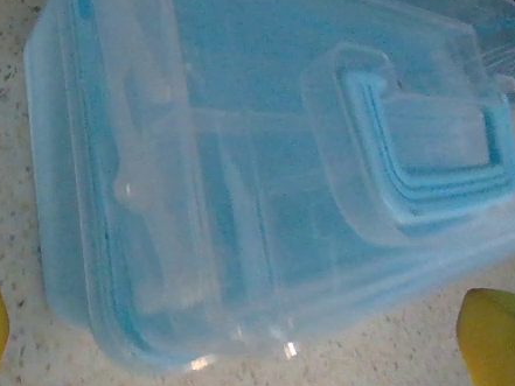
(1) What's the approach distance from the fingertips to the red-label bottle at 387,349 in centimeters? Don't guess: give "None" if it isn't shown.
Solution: None
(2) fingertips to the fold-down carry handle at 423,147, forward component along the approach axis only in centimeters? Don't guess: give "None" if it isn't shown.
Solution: 7.8 centimeters
